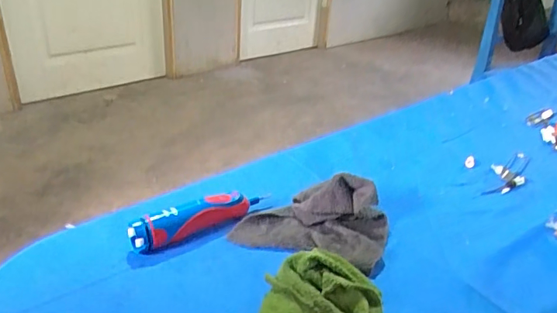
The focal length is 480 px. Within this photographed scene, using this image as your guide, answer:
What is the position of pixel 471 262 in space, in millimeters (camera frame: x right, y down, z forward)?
(193, 106, 479)

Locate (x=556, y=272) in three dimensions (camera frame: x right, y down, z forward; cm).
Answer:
(27.4, 11.4, 47.3)

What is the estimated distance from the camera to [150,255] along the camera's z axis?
1.515 feet

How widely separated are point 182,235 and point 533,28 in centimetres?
164.3

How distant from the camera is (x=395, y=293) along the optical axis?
0.439 metres

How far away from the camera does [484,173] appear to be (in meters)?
0.635

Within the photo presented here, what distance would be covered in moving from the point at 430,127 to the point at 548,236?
0.850 ft

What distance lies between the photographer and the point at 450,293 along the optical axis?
0.440 m

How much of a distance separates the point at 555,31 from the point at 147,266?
1.822m

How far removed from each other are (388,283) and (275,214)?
0.465 ft

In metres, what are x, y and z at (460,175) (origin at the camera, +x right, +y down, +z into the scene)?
(0.239, 0.025, 0.629)

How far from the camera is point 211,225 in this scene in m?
0.494

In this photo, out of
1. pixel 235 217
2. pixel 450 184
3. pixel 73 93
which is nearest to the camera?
pixel 235 217

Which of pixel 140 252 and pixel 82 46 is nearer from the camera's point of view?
pixel 140 252

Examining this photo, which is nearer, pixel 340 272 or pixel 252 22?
pixel 340 272

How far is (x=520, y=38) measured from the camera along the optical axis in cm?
169.7

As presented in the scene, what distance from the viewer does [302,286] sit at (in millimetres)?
410

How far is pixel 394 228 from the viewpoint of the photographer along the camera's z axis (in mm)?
523

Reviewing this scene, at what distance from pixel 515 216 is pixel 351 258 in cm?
22.0

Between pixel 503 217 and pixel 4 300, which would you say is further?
pixel 503 217

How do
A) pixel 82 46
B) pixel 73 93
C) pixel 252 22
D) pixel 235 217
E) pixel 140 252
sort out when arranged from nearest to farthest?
pixel 140 252 < pixel 235 217 < pixel 82 46 < pixel 73 93 < pixel 252 22

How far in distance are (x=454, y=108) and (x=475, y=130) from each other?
7.4 centimetres

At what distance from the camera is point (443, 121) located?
759 mm
